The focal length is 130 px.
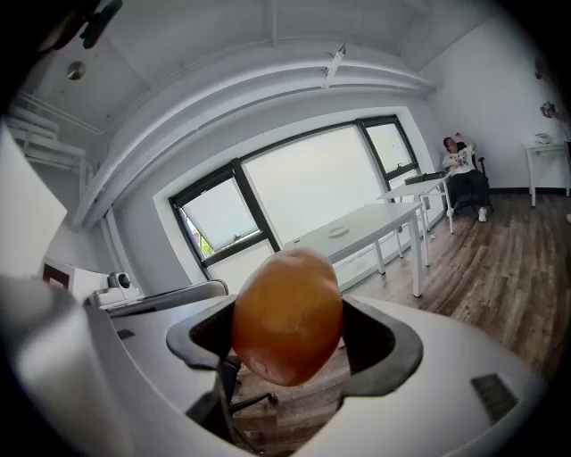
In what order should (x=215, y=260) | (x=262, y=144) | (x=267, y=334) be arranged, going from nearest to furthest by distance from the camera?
(x=267, y=334)
(x=262, y=144)
(x=215, y=260)

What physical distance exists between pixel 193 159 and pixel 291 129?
102.7 cm

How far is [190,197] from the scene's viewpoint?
1.344m

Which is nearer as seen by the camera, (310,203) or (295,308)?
(295,308)

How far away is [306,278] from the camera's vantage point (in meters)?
0.085

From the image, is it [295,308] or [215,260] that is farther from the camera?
[215,260]

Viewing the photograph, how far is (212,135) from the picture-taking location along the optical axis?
1.045m

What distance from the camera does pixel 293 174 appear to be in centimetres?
150.2

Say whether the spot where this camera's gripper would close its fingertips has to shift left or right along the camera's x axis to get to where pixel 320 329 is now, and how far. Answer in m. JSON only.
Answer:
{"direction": "right", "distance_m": 0.028}

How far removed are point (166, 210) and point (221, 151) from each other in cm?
89.7

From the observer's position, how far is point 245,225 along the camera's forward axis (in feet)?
5.459

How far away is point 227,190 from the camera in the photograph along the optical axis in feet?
4.879

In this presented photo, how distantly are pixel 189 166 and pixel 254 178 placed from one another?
689 millimetres

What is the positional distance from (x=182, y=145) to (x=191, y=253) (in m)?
1.139

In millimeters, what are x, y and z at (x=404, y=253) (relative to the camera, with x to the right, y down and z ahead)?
(1424, 315, 1315)

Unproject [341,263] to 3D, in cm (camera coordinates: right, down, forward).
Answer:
(69.4, 47.1, 162.8)

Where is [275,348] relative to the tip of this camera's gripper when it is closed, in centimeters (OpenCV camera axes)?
(0.0, 2.1, -4.1)

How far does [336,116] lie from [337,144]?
360 millimetres

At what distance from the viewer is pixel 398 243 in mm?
1284

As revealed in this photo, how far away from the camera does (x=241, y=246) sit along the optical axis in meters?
1.441

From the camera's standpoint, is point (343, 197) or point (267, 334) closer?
point (267, 334)

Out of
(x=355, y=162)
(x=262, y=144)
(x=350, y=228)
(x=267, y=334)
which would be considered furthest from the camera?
(x=355, y=162)

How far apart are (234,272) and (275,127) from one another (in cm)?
163.6

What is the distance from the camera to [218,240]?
1.677 meters

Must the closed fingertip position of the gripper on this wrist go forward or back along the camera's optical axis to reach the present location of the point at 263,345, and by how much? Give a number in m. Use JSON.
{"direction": "back", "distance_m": 0.038}

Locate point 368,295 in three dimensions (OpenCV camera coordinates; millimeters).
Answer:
(776, 654, 1084)

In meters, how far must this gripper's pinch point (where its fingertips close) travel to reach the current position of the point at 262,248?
1.449
